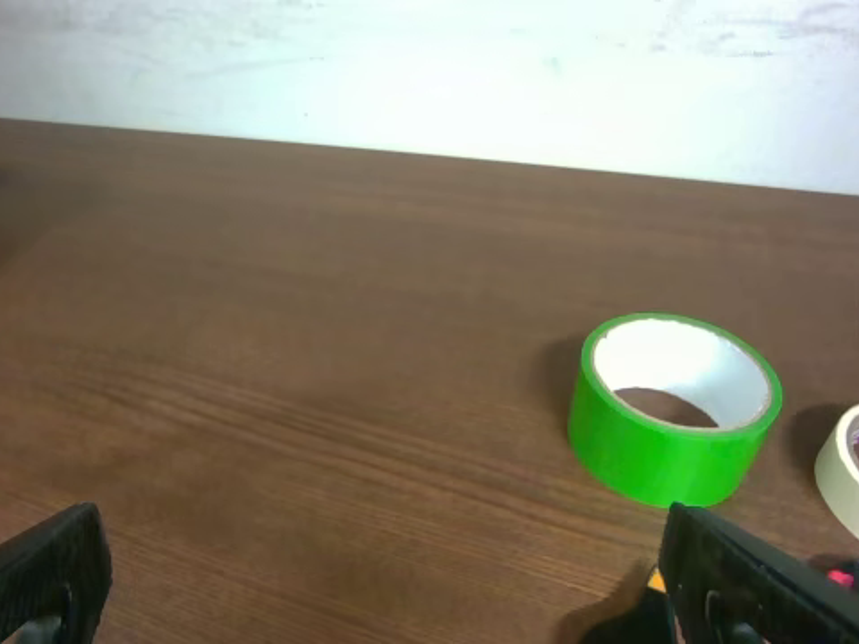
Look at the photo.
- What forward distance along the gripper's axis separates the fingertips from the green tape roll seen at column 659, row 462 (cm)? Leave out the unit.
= 13.7
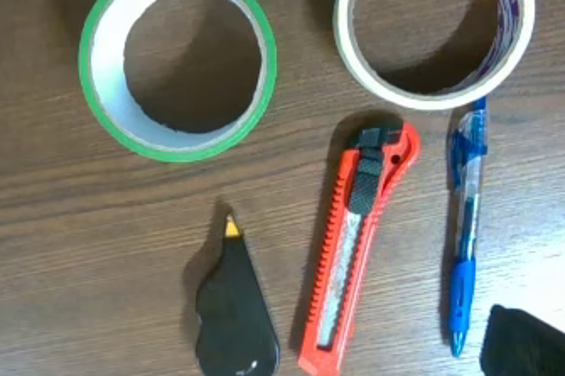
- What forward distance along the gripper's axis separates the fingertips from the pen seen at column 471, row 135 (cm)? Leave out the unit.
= 18.3
